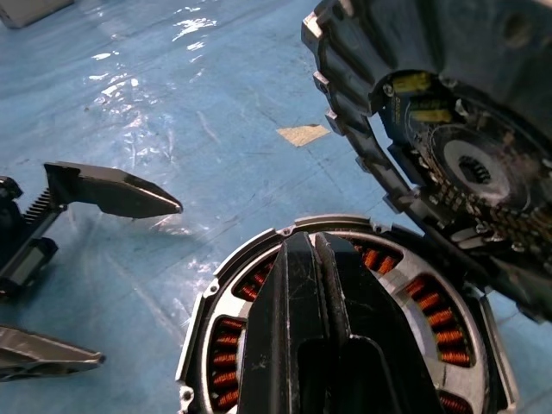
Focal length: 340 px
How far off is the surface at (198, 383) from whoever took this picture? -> About 10.4 cm
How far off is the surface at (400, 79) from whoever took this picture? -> About 7.3 cm
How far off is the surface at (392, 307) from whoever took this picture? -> About 6.7 cm
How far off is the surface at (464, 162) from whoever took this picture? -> About 7.5 cm
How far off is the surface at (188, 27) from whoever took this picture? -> About 41.1 cm
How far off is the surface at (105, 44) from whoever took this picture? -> About 44.6 cm
